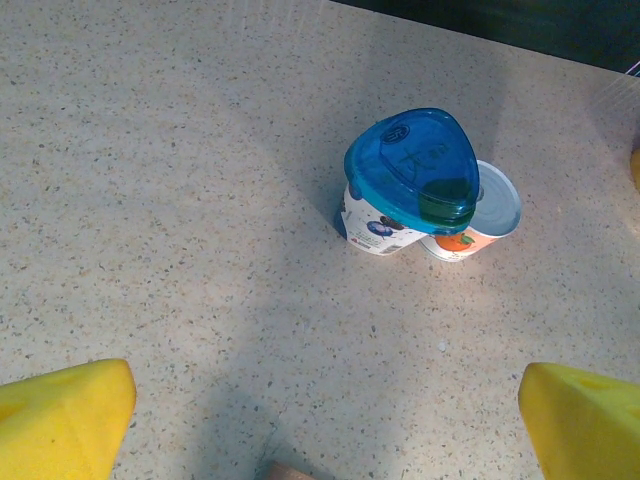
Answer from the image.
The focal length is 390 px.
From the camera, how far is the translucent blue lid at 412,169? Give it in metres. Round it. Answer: 0.26 m
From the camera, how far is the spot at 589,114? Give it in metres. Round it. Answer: 0.54 m
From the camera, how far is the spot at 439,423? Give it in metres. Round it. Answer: 0.31 m
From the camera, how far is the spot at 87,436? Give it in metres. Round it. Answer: 0.08 m
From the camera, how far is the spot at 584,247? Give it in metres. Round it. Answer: 0.43 m
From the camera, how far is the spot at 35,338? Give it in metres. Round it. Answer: 0.25 m
